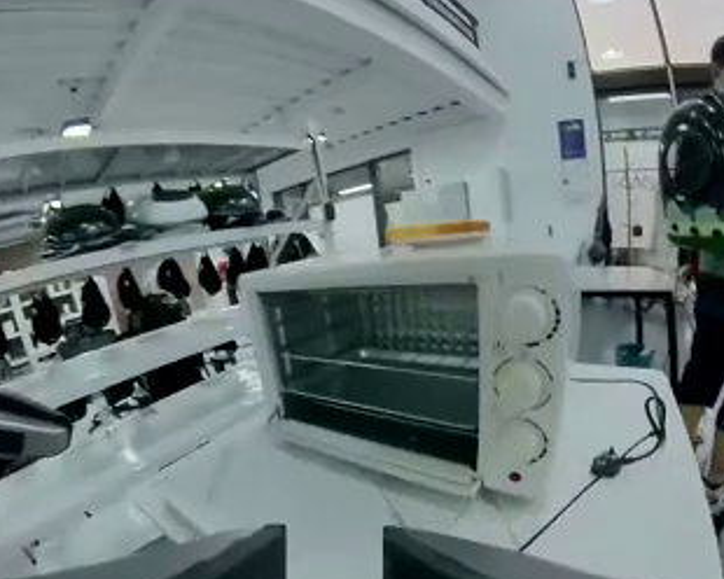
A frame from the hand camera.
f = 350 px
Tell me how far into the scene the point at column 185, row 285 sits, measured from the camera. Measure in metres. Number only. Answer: 1.855
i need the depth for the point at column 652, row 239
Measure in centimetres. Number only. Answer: 339.3
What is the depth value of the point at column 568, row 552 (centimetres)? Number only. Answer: 24.7
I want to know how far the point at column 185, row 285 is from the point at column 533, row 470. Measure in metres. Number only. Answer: 1.954
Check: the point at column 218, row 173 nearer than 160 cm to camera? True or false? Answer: false
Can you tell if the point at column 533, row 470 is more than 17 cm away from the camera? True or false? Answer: true
